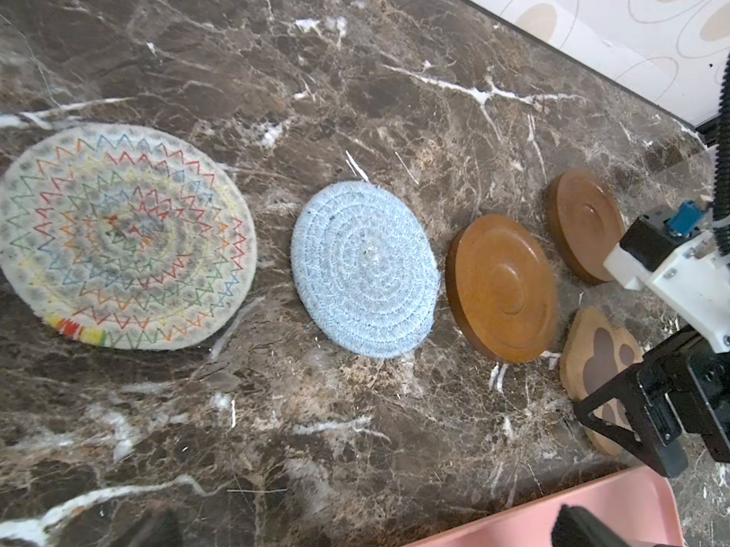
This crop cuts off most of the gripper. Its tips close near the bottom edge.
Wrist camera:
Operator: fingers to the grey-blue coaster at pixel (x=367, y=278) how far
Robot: The grey-blue coaster at pixel (x=367, y=278) is 15.9cm away.
